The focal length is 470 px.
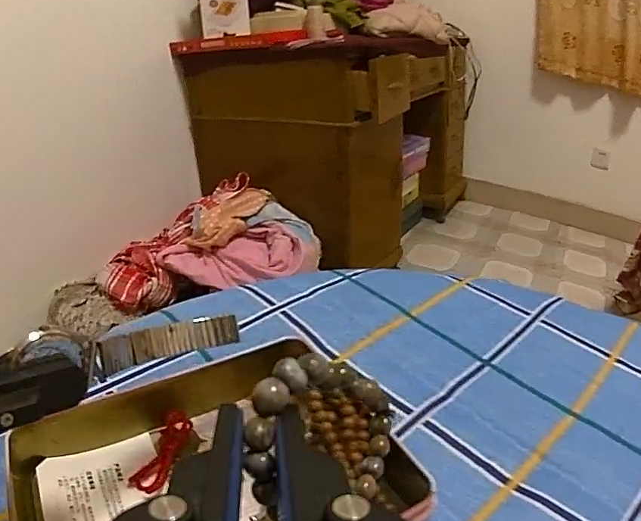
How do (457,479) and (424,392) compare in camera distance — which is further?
(424,392)

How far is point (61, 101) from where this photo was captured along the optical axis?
1013 mm

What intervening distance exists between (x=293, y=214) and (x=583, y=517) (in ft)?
3.873

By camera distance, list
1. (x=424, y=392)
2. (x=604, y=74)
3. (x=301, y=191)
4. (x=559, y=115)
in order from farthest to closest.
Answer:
(x=559, y=115) > (x=604, y=74) > (x=301, y=191) > (x=424, y=392)

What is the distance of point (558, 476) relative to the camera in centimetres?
23.5

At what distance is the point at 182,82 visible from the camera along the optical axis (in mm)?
1347

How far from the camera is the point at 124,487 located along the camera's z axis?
0.235m

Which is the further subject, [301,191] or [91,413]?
[301,191]

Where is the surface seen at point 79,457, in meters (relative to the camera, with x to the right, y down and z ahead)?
(-0.151, 0.126, 0.248)

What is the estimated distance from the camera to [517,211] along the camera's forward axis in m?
2.134

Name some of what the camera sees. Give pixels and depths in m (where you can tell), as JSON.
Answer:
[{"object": "grey bead bracelet", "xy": [293, 382]}, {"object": "open tin", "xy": [54, 443], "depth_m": 0.237}]

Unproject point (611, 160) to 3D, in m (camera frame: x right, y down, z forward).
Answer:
(1.338, -0.474, 1.777)

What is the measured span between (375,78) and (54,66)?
808 millimetres

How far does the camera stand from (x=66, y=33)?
96.4 cm

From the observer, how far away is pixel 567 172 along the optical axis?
6.342 feet

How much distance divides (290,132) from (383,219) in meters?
0.403

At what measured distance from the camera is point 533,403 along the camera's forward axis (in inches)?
11.43

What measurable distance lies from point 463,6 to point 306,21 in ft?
3.396
